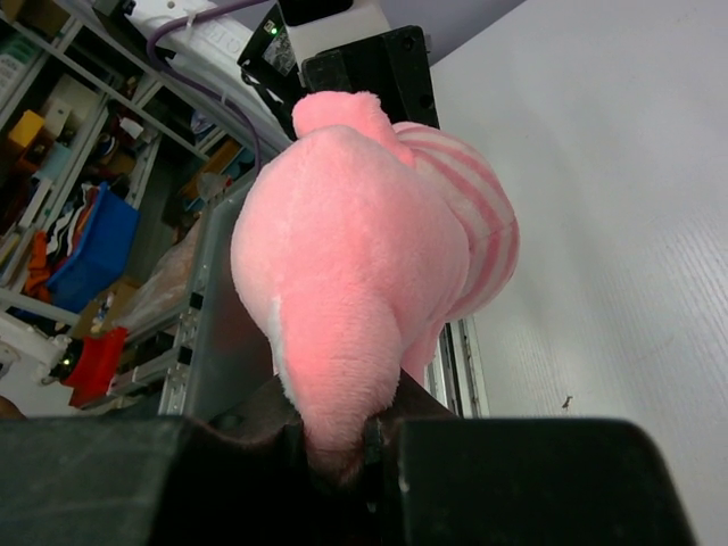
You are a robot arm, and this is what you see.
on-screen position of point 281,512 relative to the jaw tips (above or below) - below
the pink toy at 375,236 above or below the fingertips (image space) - above
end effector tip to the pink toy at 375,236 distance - 0.054 m
